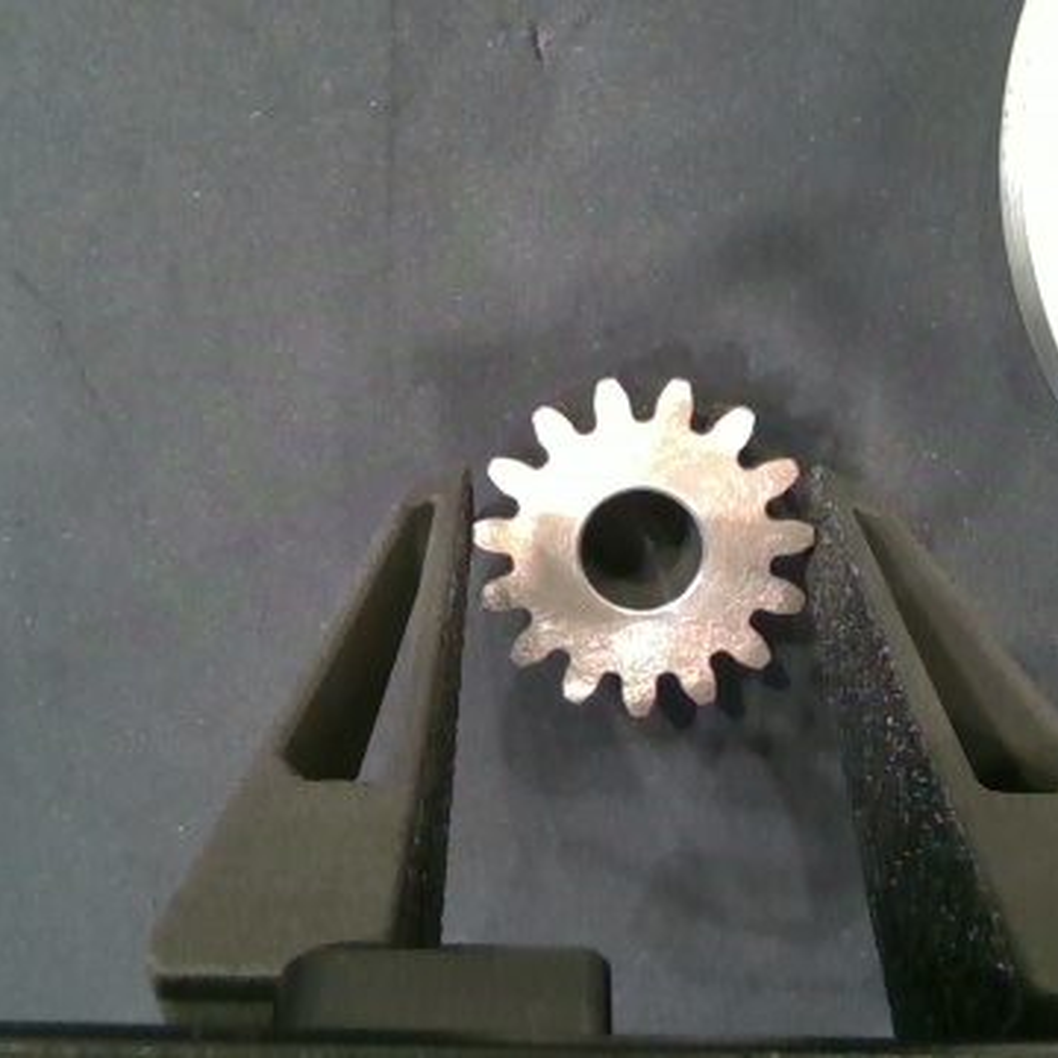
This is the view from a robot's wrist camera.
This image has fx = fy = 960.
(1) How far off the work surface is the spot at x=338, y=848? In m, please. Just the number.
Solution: 0.075
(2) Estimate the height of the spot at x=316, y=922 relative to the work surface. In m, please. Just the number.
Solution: 0.080
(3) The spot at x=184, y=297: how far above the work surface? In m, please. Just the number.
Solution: 0.000
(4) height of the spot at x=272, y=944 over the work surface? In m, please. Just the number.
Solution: 0.081
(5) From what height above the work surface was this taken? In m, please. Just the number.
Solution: 0.139
